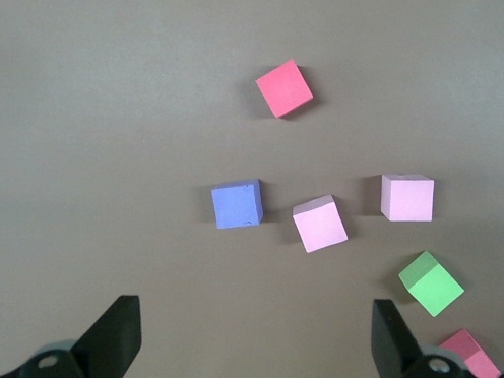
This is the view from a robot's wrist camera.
How far is the pink block seen at (320, 227) from me, looking through this camera?
Options: 48 inches | 104 inches | 22 inches | 225 inches
22 inches
Does a 2 inches opening suffice to grasp the pink block seen at (320, 227) across its width?
Options: Yes | No
No
Range to the pink foam cube seen at (462, 343)?
Options: 24 inches | 46 inches
24 inches
what's the real distance the pink block seen at (320, 227) to the green block seen at (426, 278)
Options: 7 inches | 17 inches | 11 inches
7 inches
